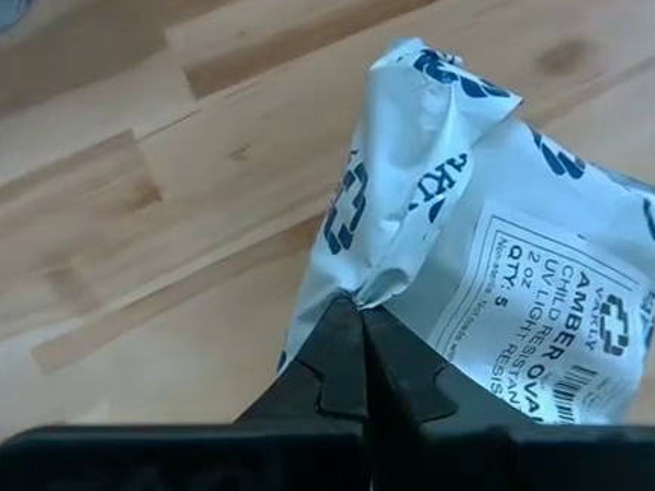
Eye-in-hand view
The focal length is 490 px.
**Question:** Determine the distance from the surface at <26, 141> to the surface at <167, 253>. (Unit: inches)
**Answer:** 3.8

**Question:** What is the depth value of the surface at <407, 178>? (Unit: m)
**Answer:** 0.112

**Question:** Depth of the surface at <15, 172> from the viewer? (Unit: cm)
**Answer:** 26.0

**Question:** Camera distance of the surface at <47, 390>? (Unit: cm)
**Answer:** 26.1

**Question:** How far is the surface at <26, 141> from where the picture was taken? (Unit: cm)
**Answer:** 26.2

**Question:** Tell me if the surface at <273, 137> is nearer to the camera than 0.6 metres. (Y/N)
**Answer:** Y

